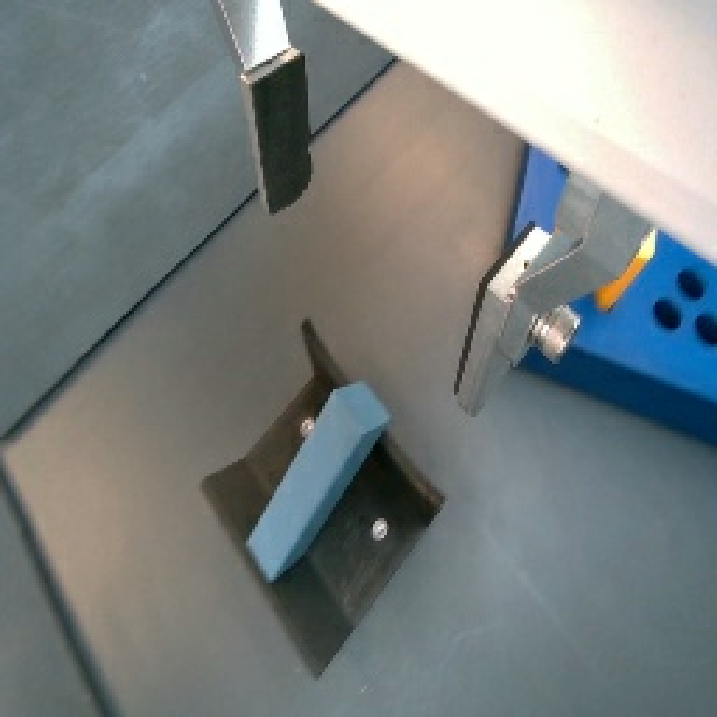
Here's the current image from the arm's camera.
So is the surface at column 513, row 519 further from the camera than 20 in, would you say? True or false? False
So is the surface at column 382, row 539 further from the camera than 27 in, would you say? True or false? False
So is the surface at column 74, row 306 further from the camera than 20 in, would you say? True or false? False
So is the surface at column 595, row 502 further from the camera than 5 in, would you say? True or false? True
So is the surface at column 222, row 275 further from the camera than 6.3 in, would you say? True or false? True
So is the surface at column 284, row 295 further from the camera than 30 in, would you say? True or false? False
